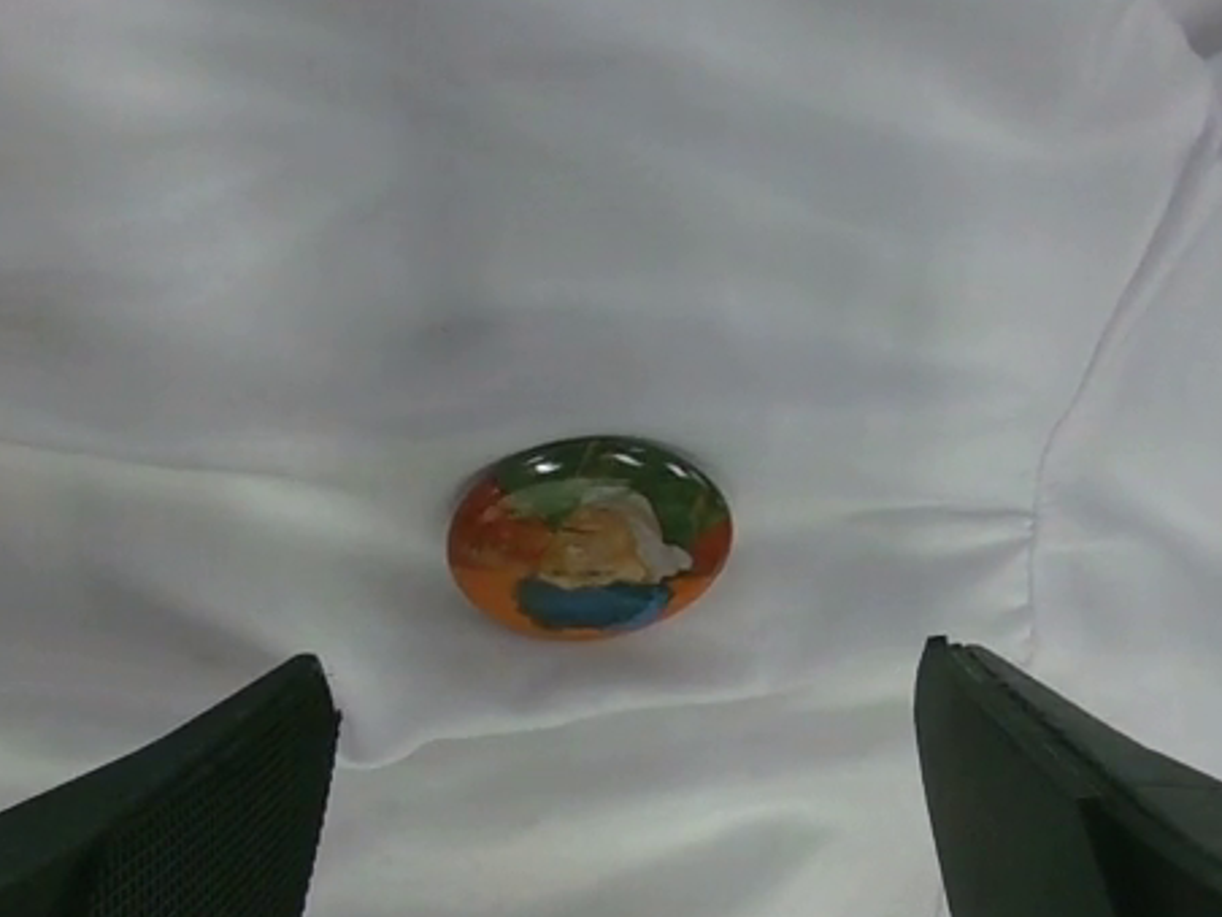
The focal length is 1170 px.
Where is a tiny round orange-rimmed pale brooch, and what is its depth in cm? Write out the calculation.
Pixel: (590, 523)
Endpoints: (450, 538), (731, 538)
Apparent size = 731 - 450 = 281 px
Actual size ≈ 4.4 cm
Distance = focal length · actual size / apparent size = 1170 · 4.4 / 281 = 18.3 cm
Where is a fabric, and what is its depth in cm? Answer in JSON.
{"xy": [1139, 225], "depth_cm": 19.5}
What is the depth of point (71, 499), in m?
0.17
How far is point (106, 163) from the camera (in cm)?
15.8
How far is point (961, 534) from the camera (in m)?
0.21
